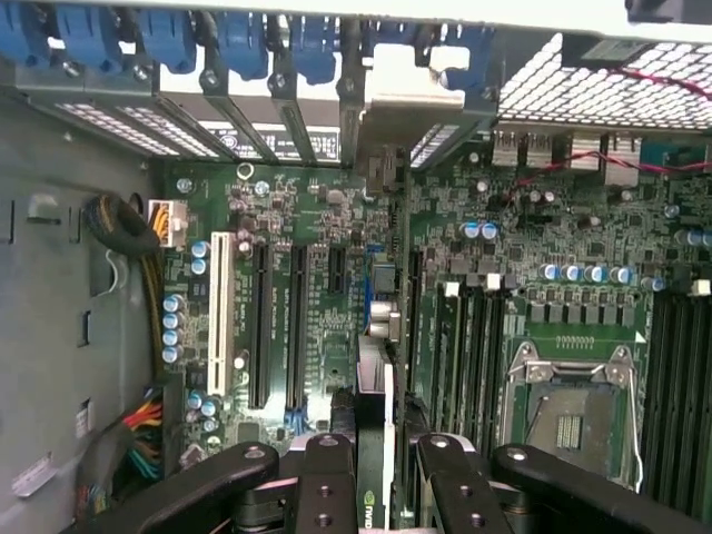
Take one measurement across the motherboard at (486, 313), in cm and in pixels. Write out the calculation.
Physical span ≈ 27.7 cm
Edge pixels: (166, 285), (660, 329)
Span in the image = √((660 − 166)² + (329 − 285)²) = 496 px
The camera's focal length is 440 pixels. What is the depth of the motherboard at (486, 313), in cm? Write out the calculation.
Depth = focal length × physical span ÷ span in the image = 440 × 27.7 ÷ 496 = 24.6 cm
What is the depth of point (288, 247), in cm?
24.0
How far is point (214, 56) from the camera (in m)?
0.125
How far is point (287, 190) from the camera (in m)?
0.239
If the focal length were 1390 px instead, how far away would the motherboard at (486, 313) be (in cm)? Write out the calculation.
Depth = focal length × physical span ÷ span in the image = 1390 × 27.7 ÷ 496 = 77.6 cm
